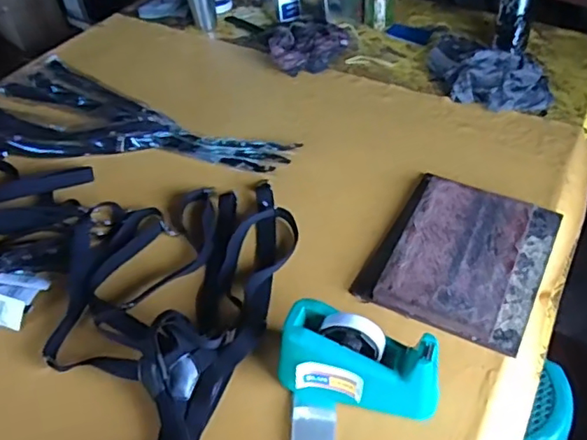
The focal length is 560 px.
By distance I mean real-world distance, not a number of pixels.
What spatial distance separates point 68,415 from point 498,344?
0.558 metres

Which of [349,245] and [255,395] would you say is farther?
[349,245]

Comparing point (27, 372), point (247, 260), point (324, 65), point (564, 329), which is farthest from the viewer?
point (564, 329)

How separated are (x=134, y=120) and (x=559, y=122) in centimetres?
81.7

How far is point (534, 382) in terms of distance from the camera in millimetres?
731

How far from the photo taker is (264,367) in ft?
2.476

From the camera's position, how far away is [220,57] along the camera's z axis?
126.4 centimetres

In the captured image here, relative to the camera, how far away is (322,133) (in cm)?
107.6

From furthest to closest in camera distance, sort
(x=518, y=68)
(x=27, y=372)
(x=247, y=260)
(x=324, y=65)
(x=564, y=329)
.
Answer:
1. (x=564, y=329)
2. (x=324, y=65)
3. (x=518, y=68)
4. (x=247, y=260)
5. (x=27, y=372)

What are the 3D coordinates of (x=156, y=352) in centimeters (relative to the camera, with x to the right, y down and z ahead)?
(-16.8, 16.5, 71.9)

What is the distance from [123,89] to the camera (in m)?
1.225

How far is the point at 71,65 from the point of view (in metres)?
1.286

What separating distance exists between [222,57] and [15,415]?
82.7cm

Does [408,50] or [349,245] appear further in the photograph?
[408,50]

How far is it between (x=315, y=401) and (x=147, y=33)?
0.962 meters

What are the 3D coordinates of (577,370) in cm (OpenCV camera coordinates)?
(78.1, 41.3, 146.2)

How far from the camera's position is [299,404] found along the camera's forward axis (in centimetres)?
71.6

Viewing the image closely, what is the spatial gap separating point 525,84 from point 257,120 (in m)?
0.537

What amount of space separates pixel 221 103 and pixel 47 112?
34.1cm

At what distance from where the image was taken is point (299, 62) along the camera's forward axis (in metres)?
1.195

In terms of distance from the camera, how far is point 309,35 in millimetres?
1270

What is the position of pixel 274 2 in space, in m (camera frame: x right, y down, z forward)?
(-0.041, -0.528, 1.370)

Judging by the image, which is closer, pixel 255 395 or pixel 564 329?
pixel 255 395
